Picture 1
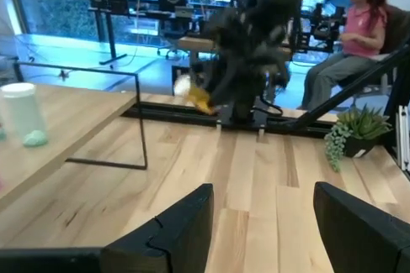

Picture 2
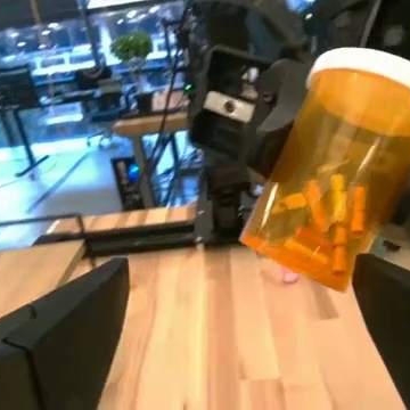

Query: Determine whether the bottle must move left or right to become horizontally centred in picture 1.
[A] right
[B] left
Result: A
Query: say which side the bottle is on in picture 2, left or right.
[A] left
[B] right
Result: B
